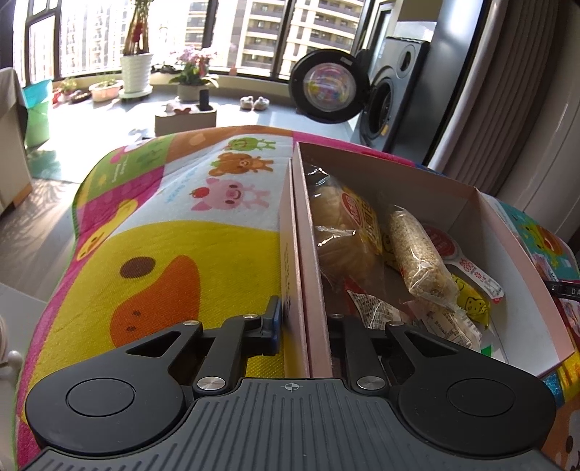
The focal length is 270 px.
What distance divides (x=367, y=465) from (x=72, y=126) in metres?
2.280

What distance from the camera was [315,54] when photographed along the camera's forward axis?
1.317 metres

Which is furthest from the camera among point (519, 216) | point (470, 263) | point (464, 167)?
point (464, 167)

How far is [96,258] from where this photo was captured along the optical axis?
192 mm

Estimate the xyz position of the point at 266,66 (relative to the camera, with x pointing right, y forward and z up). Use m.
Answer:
(-0.205, 2.084, 1.559)

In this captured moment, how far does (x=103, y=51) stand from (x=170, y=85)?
1131mm

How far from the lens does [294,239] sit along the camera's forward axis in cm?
13.3

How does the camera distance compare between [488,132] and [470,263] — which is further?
[488,132]

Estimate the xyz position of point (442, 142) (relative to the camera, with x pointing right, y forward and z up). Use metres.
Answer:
(0.480, 0.713, 0.304)

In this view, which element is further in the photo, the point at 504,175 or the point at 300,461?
the point at 504,175

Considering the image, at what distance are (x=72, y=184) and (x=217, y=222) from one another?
1.240 m

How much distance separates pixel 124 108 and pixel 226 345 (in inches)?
91.31

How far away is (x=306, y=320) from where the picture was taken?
0.328ft

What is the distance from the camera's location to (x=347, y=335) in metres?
0.083

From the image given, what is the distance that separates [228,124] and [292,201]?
67.21 inches

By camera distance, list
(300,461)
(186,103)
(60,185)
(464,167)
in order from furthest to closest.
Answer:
(186,103), (60,185), (464,167), (300,461)

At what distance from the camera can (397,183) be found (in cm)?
21.7

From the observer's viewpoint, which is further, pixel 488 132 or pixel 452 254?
pixel 488 132

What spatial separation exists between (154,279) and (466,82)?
35.60 inches

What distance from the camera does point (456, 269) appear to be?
201mm

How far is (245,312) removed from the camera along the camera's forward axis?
0.518ft

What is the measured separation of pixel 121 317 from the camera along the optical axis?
13.8cm

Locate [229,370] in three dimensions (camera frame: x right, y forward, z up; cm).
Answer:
(-1.6, 6.4, -3.5)
